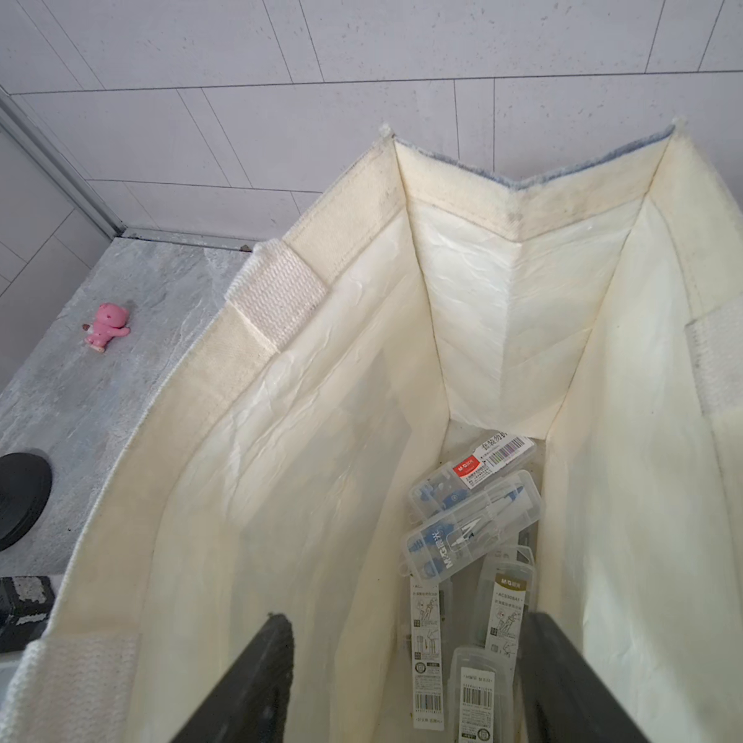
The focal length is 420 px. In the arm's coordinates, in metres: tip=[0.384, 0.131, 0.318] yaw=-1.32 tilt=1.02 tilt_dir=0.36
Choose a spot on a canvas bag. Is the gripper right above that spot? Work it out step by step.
Canvas bag: pixel (572, 308)
Where the gripper would land: (472, 655)
Error right in the image ≈ 0.081 m
Error up in the image ≈ 0.168 m
Image right, in the arm's axes = (cos(yaw), sin(yaw)) = (cos(-1.32), sin(-1.32)) = (0.248, -0.969)
Image up, in the arm's axes = (-sin(yaw), cos(yaw)) = (0.969, 0.248)
Move = error right * image right + error up * image up = 0.081 * (0.248, -0.969) + 0.168 * (0.969, 0.248) = (0.183, -0.037) m
Target = tip + move = (0.384, 0.131) + (0.183, -0.037) = (0.567, 0.094) m
Distance to move = sqrt(0.183^2 + (-0.037)^2) = 0.187 m
Lined up (within 0.02 m)? 0.187 >= 0.02, so no
